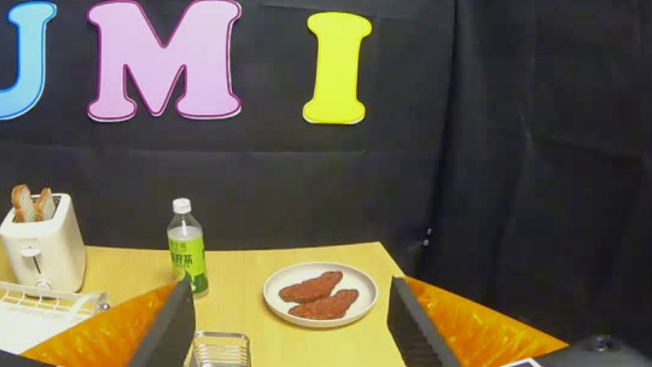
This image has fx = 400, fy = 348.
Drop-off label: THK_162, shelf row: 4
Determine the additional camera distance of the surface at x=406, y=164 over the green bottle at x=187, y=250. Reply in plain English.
The depth gap between the green bottle at x=187, y=250 and the farther surface at x=406, y=164 is 43 cm.
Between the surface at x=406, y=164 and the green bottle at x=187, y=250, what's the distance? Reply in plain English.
The distance separating the surface at x=406, y=164 and the green bottle at x=187, y=250 is roughly 63 cm.
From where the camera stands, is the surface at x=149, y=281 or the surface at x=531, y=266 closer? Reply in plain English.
Between the surface at x=149, y=281 and the surface at x=531, y=266, the one that comes first in depth is the surface at x=149, y=281.
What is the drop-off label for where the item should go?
The drop-off label is THK_162.
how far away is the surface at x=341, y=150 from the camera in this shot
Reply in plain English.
Relative to the camera, the surface at x=341, y=150 sits at a depth of 95 cm.
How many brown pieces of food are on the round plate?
Two
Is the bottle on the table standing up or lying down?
The bottle is standing upright.
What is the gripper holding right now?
Nothing, it's empty
